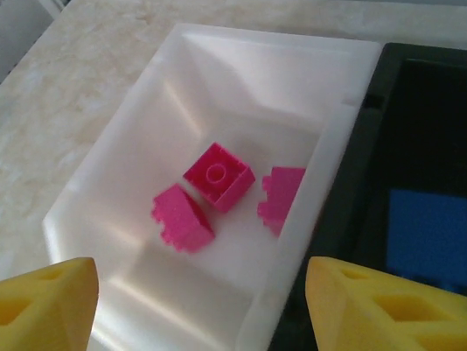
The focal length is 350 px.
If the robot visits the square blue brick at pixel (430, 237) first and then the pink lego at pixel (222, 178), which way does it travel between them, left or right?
left
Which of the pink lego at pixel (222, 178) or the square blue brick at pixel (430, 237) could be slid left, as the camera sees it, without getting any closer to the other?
the pink lego
